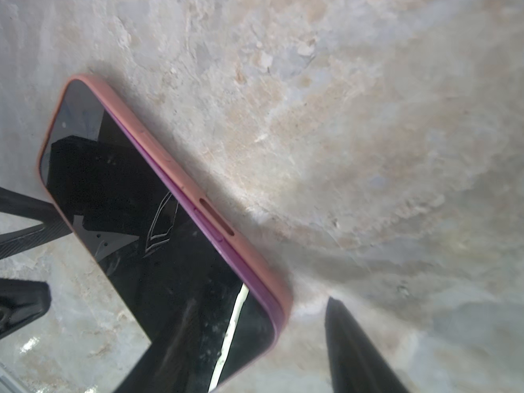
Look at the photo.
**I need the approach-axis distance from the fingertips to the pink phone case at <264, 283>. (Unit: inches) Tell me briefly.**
Approx. 0.6 inches.

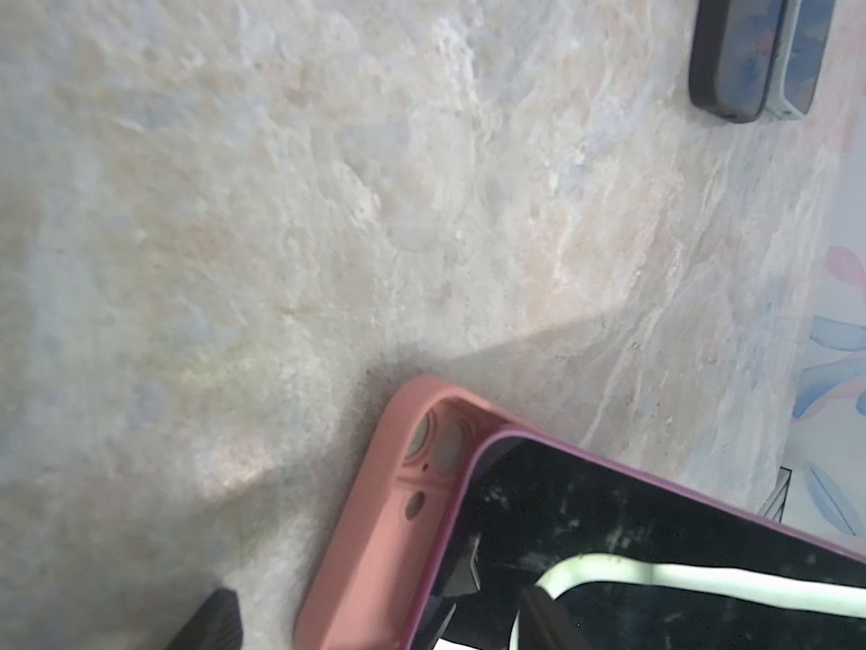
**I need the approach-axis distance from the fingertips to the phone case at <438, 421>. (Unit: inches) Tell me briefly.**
Approx. 1.3 inches.

